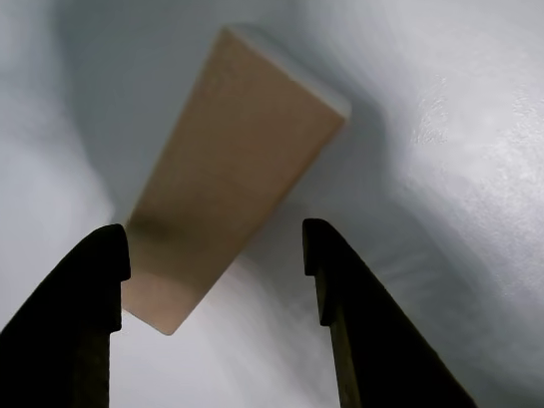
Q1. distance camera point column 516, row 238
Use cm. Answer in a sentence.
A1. The camera sees point column 516, row 238 at a depth of 12.3 cm.

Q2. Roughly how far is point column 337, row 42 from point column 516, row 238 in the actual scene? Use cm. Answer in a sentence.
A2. The distance separating point column 337, row 42 and point column 516, row 238 is roughly 6.5 cm.

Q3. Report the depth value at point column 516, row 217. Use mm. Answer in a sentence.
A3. The distance from the camera to point column 516, row 217 is 122 mm.

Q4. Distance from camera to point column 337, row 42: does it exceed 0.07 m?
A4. Yes.

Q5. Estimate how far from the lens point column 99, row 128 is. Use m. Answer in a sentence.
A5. Point column 99, row 128 lies at roughly 0.146 m from the camera.

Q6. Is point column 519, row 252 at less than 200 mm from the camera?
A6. Yes.

